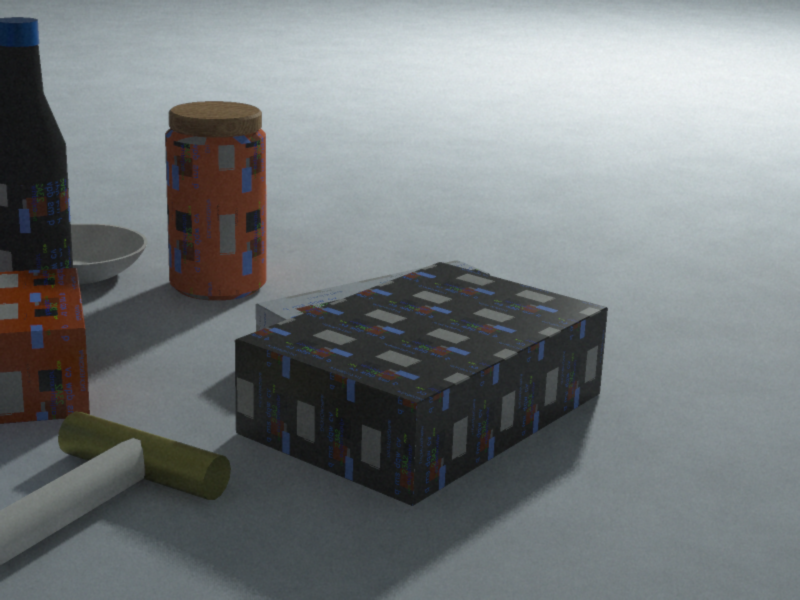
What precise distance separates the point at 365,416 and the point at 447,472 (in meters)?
0.062

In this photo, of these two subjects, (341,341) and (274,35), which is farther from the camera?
(274,35)

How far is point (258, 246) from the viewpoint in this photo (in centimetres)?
107.0

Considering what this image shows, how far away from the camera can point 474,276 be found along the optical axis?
37.12 inches

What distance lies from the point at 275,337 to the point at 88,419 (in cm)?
12.5

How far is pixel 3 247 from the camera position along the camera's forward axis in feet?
3.191

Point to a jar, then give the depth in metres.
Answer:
(216, 199), 1.033 metres

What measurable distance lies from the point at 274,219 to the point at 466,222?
19.3 cm

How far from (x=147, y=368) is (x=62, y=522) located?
0.781 ft

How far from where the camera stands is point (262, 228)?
1071 millimetres

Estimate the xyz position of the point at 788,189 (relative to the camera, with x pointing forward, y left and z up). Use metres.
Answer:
(1.476, -0.443, 0.126)

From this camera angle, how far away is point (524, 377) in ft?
2.694

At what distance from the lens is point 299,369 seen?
783 mm

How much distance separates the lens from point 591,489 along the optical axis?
78.0 cm

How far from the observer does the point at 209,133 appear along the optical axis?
1.018 metres

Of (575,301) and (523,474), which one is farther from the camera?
(575,301)

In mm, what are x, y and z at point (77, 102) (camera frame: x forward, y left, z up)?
(1801, 449, 275)

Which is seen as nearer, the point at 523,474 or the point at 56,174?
the point at 523,474

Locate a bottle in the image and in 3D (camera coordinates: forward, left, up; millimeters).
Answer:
(30, 159), at (949, 271, 103)
